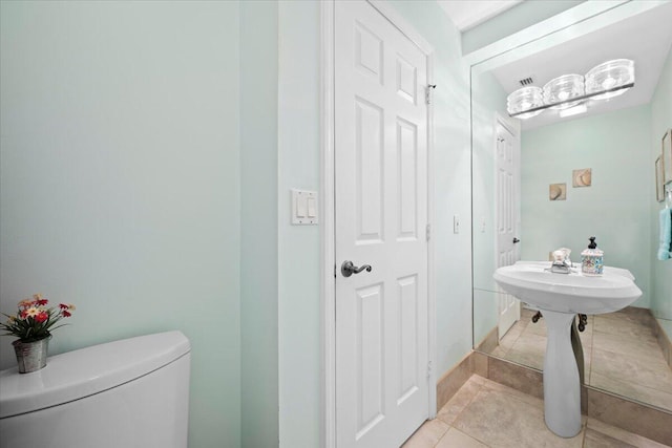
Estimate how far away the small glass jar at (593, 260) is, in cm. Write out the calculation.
Edges: (592, 248), (593, 275)
Physical span ≈ 15.8 cm
Span in the image = sqrt((593 - 592)^2 + (275 - 248)^2) = 27 px
Focal length ≈ 270 px
Distance = focal length * physical span / span in the image = 270 * 15.8 / 27 = 158.0 cm
